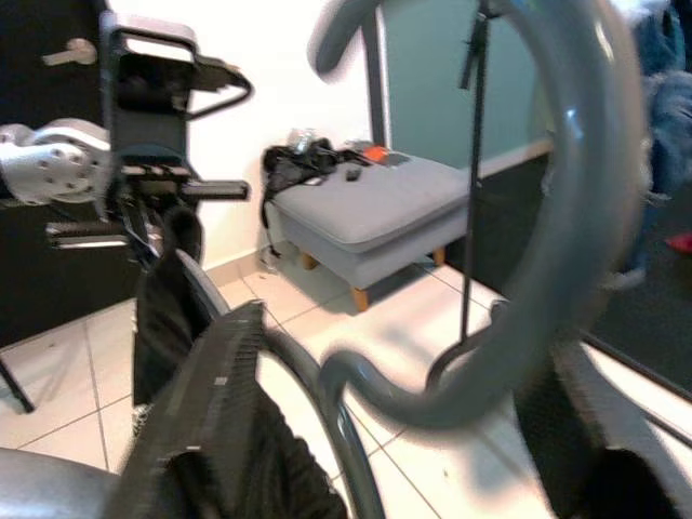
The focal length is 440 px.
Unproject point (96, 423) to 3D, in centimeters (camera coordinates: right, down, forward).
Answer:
(-64.2, 43.8, 111.4)

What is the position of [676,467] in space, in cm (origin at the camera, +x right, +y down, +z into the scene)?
(5.0, 3.3, 6.6)

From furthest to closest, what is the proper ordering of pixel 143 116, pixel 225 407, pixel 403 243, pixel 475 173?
pixel 403 243
pixel 475 173
pixel 143 116
pixel 225 407

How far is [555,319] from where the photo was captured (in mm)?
74

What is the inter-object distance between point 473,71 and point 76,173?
2.282 ft

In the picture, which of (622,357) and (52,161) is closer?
(52,161)

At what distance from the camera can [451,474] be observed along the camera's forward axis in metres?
0.878

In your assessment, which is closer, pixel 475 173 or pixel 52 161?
pixel 52 161

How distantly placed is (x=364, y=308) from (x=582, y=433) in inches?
44.93

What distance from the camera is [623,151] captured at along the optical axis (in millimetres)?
75

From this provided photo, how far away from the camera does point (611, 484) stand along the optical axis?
0.216 ft

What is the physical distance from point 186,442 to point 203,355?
0.068 feet

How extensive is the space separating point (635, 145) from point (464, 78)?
712 mm

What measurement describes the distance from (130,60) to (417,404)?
8.51 inches

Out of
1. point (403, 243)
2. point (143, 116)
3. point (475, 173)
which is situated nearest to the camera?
point (143, 116)

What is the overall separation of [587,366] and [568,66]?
54 millimetres

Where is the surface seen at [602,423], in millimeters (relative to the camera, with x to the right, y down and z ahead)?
(40, 27, 69)

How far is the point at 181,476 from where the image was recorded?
2.54 inches

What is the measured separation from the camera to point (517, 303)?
0.077m

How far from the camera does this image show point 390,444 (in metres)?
0.926

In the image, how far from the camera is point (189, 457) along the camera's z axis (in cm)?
6.5

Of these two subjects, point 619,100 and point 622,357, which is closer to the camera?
point 619,100

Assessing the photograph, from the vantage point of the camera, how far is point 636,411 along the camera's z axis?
2.87 inches
